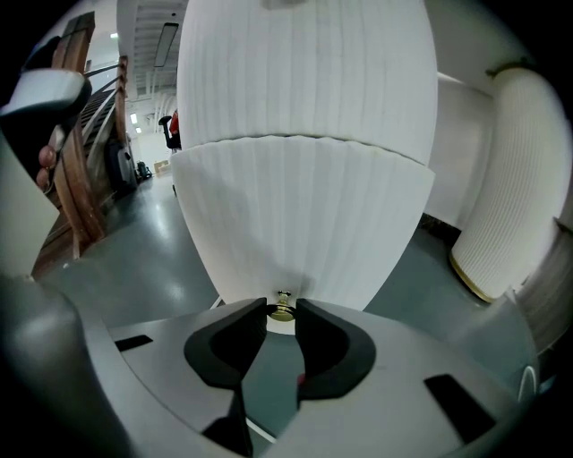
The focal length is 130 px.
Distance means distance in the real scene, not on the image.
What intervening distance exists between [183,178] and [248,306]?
0.109 metres

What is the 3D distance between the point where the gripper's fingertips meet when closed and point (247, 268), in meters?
0.034

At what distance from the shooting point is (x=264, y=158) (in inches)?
2.81

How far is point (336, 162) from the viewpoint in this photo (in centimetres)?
6.8

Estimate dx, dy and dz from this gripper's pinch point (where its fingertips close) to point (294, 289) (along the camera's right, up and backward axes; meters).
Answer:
(0.014, 0.001, -0.008)

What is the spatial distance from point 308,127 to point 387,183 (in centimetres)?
5.8

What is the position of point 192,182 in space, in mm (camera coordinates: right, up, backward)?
(-69, 36, -85)

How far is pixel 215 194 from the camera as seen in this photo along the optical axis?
8.8 centimetres

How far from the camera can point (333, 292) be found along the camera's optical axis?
0.114 m

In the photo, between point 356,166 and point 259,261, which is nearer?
point 356,166

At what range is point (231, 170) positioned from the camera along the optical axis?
0.253 ft

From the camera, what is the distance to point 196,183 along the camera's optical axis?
0.086 meters

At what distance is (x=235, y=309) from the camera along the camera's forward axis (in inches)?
3.22

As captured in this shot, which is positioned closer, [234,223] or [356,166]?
[356,166]

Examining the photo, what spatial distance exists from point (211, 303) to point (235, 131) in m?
0.267

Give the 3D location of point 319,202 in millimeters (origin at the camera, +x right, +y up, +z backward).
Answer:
(20, 18, -81)

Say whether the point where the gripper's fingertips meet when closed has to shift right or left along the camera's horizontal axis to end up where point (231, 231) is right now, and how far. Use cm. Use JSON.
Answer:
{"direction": "left", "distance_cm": 3.5}

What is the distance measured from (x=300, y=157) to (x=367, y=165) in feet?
0.128

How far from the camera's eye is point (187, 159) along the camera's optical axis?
0.252ft

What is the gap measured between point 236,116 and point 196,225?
0.089 metres

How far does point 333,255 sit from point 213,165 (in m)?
0.105

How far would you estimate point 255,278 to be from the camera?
0.115m

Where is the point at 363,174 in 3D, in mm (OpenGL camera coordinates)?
(45, 33, -69)

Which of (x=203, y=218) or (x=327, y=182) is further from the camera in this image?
(x=203, y=218)
